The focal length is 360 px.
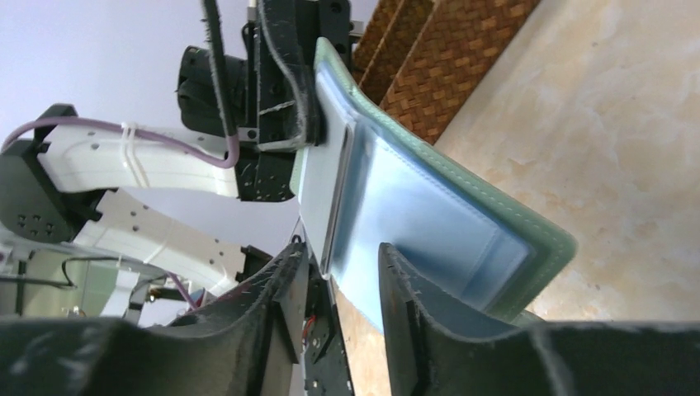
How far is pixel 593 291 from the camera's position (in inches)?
7.65

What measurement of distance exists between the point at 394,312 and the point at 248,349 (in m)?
0.045

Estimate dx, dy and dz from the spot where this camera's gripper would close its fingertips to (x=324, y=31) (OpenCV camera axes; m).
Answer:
(-0.012, -0.125, 0.071)

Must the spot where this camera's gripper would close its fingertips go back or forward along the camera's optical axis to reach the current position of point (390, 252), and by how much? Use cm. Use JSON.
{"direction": "back", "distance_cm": 2.4}

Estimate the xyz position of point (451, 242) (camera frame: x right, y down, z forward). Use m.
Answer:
(0.033, 0.014, 0.118)

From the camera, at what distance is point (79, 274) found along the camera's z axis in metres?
0.818

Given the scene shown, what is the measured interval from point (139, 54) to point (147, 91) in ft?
0.215

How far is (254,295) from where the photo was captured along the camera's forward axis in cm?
8.8

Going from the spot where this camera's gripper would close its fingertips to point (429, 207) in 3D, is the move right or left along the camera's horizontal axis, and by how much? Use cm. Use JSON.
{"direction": "right", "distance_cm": 3.1}

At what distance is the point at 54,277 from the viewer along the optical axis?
0.800 metres

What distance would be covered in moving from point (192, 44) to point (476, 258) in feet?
2.243

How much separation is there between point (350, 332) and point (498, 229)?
1.268ft

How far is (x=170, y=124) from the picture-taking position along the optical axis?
27.44 inches

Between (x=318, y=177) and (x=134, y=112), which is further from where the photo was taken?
(x=134, y=112)

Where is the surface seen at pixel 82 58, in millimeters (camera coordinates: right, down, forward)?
(-469, -250, 618)

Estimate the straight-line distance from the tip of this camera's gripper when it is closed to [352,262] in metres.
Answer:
0.022

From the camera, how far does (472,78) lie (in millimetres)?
337

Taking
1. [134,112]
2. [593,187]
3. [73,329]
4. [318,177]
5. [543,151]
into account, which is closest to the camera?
[73,329]

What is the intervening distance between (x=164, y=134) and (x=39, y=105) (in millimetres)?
496

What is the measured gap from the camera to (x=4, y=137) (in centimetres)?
66.0

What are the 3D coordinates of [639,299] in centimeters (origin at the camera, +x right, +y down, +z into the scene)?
(14.2, 4.9, 17.3)

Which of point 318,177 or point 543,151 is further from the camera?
point 543,151

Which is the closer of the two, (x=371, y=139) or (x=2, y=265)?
(x=371, y=139)

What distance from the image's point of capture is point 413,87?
339mm

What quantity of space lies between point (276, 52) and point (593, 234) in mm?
207

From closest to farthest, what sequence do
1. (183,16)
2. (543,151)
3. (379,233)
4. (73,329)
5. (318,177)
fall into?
1. (73,329)
2. (379,233)
3. (318,177)
4. (543,151)
5. (183,16)

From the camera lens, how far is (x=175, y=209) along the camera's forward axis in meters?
0.795
